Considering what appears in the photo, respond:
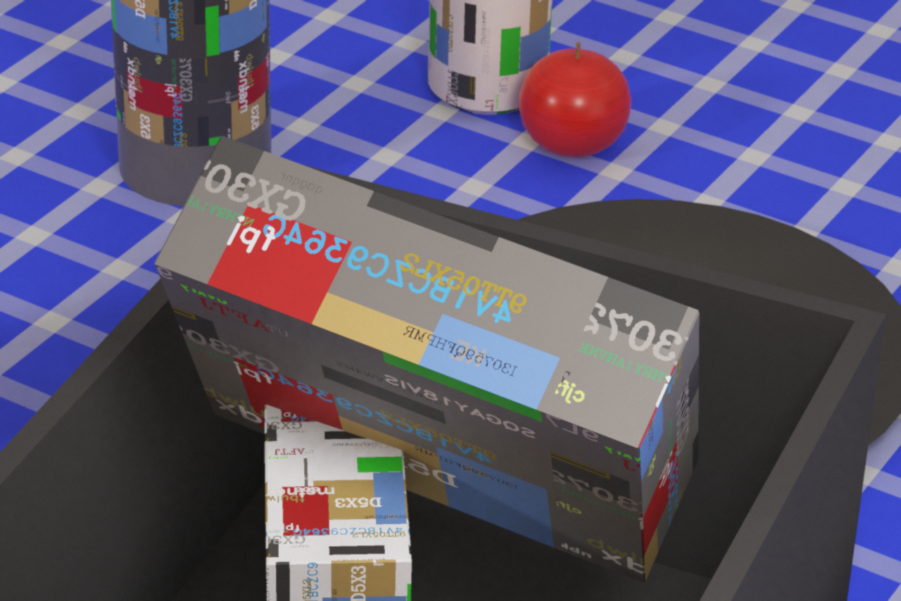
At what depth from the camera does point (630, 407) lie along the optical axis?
1.08 metres

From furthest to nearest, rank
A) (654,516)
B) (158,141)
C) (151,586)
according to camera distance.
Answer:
(158,141), (151,586), (654,516)

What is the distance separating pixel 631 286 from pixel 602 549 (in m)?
0.15

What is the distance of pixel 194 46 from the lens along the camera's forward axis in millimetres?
1569

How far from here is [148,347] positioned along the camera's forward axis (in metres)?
1.25

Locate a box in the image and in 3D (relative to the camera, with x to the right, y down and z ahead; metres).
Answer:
(440,352), at (-0.004, 0.020, 1.098)

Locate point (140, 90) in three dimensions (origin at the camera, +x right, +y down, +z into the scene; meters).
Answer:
(-0.172, -0.117, 1.595)

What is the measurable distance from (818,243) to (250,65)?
0.33 meters

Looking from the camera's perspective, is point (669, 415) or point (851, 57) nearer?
point (669, 415)

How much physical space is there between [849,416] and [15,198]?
1.916ft

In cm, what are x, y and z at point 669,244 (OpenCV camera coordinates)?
(12.1, -3.1, 159.1)

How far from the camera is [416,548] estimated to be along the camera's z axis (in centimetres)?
138.3

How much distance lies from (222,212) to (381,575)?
15.8 cm

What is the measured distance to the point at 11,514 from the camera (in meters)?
1.17

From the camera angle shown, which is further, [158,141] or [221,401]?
[158,141]

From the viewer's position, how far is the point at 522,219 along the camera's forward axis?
1.60 meters

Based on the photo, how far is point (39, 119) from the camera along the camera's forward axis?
5.585 ft

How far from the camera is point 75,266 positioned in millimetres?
1577
